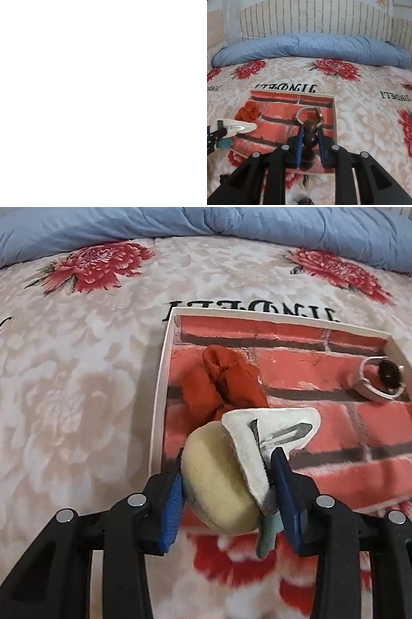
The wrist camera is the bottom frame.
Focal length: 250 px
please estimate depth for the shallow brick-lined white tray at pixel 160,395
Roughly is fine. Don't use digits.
Twenty-two centimetres
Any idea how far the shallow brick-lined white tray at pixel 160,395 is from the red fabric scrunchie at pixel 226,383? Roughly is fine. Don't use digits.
Six centimetres
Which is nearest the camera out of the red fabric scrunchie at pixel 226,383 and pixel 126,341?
The red fabric scrunchie at pixel 226,383
